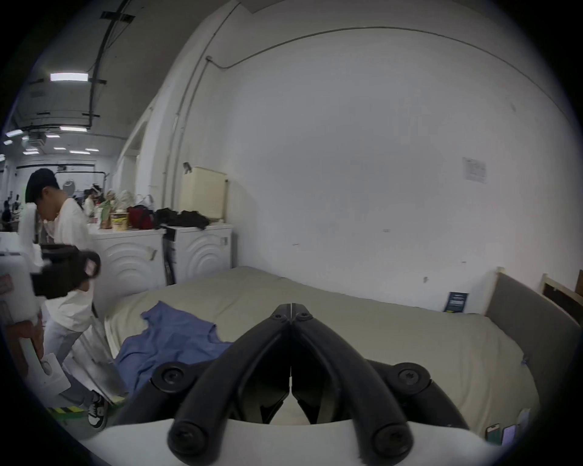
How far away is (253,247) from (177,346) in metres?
1.147

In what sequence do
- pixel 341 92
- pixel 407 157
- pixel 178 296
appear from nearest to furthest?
pixel 178 296 → pixel 407 157 → pixel 341 92

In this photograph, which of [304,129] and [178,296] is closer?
[178,296]

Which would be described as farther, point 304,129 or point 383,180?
point 304,129

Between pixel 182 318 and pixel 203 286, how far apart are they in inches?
13.83

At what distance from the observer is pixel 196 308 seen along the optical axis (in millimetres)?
719

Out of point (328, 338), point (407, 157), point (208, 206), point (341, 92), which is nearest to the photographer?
point (328, 338)

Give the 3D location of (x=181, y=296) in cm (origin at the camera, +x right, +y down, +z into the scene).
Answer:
(-60.3, 35.0, 78.2)

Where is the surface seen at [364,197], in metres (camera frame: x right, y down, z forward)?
(0.492, -0.239, 1.088)

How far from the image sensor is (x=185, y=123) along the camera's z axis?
1.626 m

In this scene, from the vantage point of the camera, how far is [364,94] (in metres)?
1.002

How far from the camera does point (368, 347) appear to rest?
1.860 feet

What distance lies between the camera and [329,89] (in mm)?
1125

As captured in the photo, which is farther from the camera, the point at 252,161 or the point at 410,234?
the point at 252,161

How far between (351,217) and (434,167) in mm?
704

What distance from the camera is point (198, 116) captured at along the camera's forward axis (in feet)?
5.747

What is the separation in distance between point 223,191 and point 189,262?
78.2 centimetres

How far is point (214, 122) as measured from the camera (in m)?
1.818

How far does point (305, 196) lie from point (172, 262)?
110.7cm

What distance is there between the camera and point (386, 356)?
1.623 feet

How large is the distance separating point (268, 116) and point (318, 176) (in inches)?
33.11

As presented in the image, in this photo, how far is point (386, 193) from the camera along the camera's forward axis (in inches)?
40.05

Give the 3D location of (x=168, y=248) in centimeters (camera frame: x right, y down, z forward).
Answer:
(-88.3, 11.3, 103.1)
